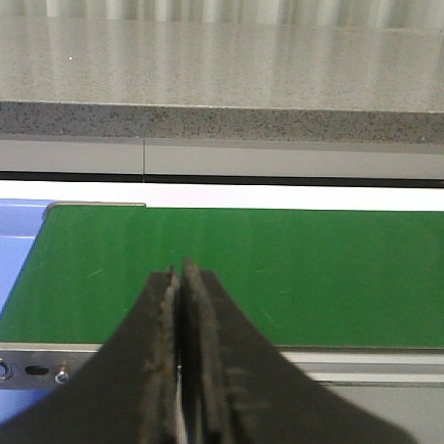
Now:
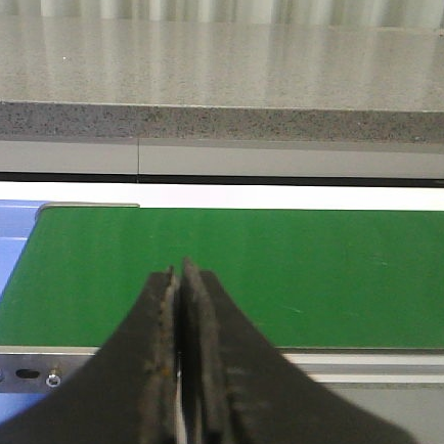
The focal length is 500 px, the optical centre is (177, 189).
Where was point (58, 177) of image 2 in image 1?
[64, 177]
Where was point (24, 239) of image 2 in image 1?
[31, 238]
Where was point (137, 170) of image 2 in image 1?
[143, 170]
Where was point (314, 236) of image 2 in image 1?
[320, 236]
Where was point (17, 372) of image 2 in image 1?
[26, 369]
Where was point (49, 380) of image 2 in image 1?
[58, 376]
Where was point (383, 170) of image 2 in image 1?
[388, 171]
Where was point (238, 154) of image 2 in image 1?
[244, 155]
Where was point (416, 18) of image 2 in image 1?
[423, 19]
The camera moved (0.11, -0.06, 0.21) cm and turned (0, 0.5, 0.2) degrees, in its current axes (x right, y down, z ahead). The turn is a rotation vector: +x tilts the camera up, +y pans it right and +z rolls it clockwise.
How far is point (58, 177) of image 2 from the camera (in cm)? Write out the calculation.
Match in image 1: (64, 177)
Lens distortion: small
Without the rotation = (64, 177) rotated by (0, -0.5, -0.2) degrees = (59, 177)
Parallax in x = 59 - 58 = 1 px, too small to triangulate
Depth ~ 59.6 cm
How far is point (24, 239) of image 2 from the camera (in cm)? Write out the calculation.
Match in image 1: (31, 238)
Lens distortion: small
Without the rotation = (31, 238) rotated by (0, -0.5, -0.2) degrees = (26, 239)
Parallax in x = 26 - 24 = 2 px, too small to triangulate
Depth ~ 46.7 cm
